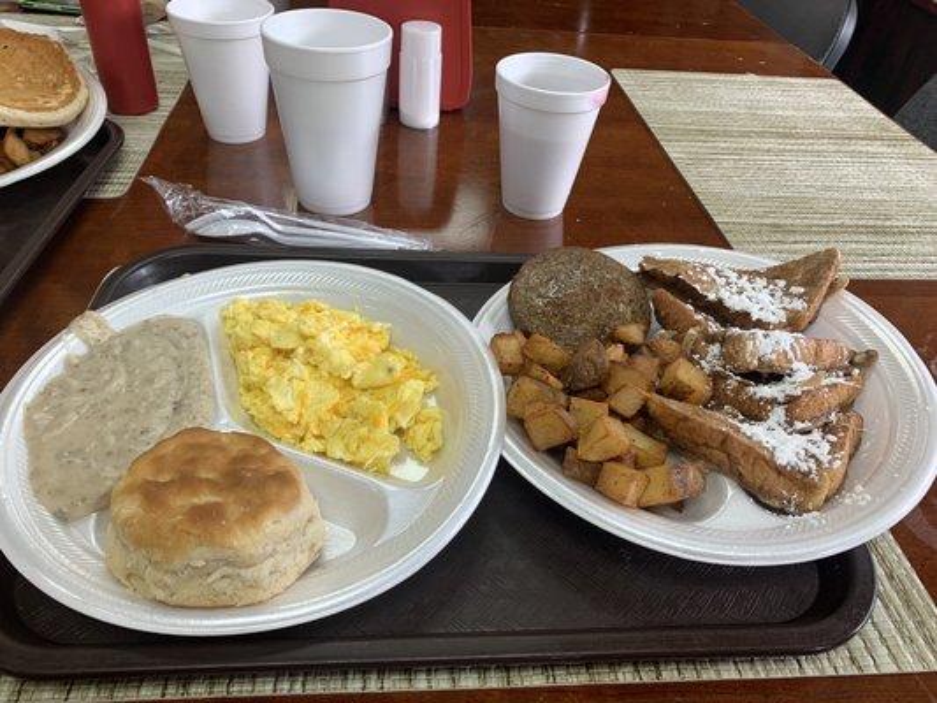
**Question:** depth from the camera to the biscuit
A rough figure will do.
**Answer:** About 365 mm.

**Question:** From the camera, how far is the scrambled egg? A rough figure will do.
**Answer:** About 472 mm.

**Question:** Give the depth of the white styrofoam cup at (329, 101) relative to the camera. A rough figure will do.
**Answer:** About 523 mm.

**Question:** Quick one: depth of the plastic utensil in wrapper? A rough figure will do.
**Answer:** About 550 mm.

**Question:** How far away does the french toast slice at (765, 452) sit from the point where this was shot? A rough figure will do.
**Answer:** About 416 mm.

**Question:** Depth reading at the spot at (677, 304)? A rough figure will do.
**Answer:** About 475 mm.

